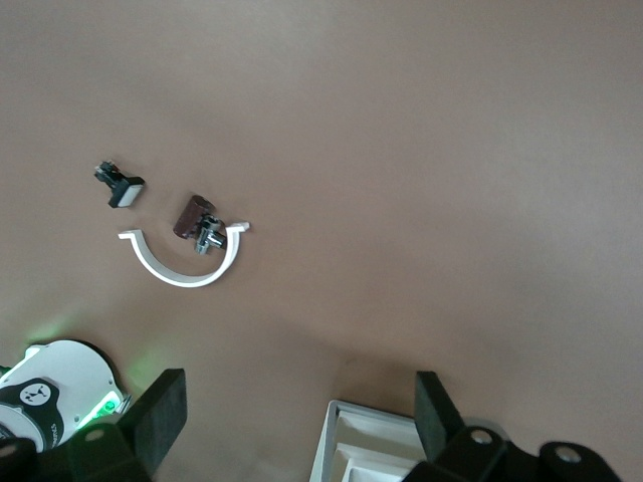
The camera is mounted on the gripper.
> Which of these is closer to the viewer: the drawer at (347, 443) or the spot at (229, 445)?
the drawer at (347, 443)
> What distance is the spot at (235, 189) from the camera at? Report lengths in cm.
55.4 cm
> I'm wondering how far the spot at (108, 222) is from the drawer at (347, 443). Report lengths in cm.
50.1 cm
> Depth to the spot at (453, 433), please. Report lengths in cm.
11.4 cm
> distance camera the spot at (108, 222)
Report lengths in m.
0.597 m
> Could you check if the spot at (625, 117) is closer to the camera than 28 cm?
no
